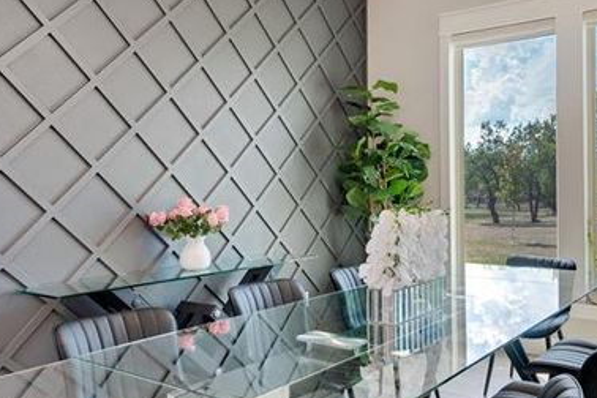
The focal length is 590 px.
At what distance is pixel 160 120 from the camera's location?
366cm

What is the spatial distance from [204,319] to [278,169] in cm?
143

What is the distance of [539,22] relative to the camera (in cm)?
413

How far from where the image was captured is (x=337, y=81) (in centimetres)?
491

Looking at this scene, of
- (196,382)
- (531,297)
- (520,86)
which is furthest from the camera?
(520,86)

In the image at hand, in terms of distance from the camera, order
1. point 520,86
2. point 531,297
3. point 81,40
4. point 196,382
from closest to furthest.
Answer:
point 196,382 < point 531,297 < point 81,40 < point 520,86

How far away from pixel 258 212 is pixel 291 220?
35 cm

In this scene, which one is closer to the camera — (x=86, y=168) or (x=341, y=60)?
(x=86, y=168)

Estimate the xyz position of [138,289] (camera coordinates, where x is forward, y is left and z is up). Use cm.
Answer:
(357, 89, -52)

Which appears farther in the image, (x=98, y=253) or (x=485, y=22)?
(x=485, y=22)

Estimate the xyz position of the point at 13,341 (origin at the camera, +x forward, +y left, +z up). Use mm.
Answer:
(3104, 1345, -690)

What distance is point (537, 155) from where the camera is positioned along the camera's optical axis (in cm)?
424

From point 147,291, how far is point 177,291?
0.64ft

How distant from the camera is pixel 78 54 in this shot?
3286mm

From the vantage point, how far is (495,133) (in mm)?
4496

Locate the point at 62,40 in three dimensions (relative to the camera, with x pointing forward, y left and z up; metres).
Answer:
(3.23, 1.18, 0.82)

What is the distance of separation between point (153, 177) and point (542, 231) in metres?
2.76

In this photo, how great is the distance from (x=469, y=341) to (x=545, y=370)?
63 cm

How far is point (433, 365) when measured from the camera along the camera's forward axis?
6.11ft

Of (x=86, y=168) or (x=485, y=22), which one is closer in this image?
(x=86, y=168)

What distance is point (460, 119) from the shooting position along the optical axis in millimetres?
4702

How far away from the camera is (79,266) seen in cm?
333

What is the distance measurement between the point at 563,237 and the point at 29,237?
3352 millimetres
